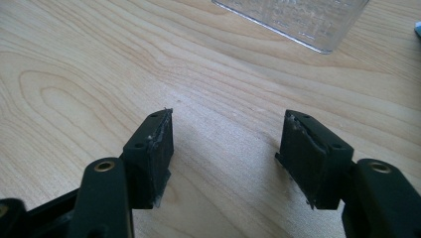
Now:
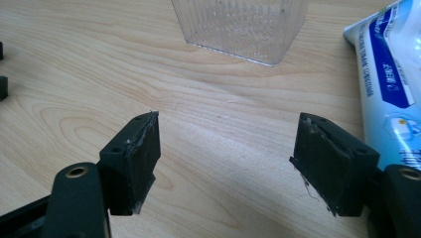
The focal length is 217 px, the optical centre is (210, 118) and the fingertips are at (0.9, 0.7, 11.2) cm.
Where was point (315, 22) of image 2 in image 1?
[379, 9]
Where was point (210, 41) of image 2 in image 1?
[245, 6]
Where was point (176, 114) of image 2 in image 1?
[190, 93]
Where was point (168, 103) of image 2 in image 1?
[180, 77]
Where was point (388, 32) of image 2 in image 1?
out of view
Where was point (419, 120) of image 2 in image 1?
out of view
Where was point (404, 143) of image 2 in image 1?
out of view
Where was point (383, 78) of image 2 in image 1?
out of view
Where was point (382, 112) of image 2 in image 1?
out of view
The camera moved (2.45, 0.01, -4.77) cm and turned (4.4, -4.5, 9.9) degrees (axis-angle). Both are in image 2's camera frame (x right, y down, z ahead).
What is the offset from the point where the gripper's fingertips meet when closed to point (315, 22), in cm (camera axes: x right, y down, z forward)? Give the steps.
In image 1: (379, 9)
Lens distortion: small
With the camera's turn undone = (379, 9) rotated by (-4.4, 4.5, -9.9) degrees = (379, -6)
Parallax in x = 379 − 315 = 64 px
Pixels from centre = 379 − 210 = 169 px
Depth = (focal length × move right − pixels from centre × move ahead) ÷ parallax = (217 × 2.45 − 169 × (-4.77)) ÷ 64 = (531.65 − (-806.13)) ÷ 64 = 1337.78 ÷ 64 = 20.9 cm
Right of the camera ≈ 10.2 cm
Down from the camera ≈ -9.4 cm
Offset = (right, down, depth) − fingertips = (10.2, -9.4, 20.9) − (0.9, 0.7, 11.2) = (9.3, -10.1, 9.7) cm
If I closed now, would that point be between the fingertips? no
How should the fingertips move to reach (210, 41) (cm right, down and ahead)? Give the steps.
In image 1: (245, 6)
Lens distortion: small
With the camera's turn undone = (245, 6) rotated by (-4.4, 4.5, -9.9) degrees = (243, 19)
Parallax in x = 243 − 210 = 33 px
Pixels from centre = 243 − 210 = 33 px
Depth = (focal length × move right − pixels from centre × move ahead) ÷ parallax = (217 × 2.45 − 33 × (-4.77)) ÷ 33 = (531.65 − (-157.41)) ÷ 33 = 689.06 ÷ 33 = 20.9 cm
Right of the camera = (x − centre x) × depth ÷ focal length = (210 − 210) × 20.9 ÷ 217 = 0.0 cm
Down from the camera = (y − centre y) × depth ÷ focal length = (41 − 118) × 20.9 ÷ 217 = -7.4 cm
Offset = (right, down, depth) − fingertips = (0.0, -7.4, 20.9) − (0.9, 0.7, 11.2) = (-0.9, -8.1, 9.7) cm
If I closed now, would that point be between the fingertips? no
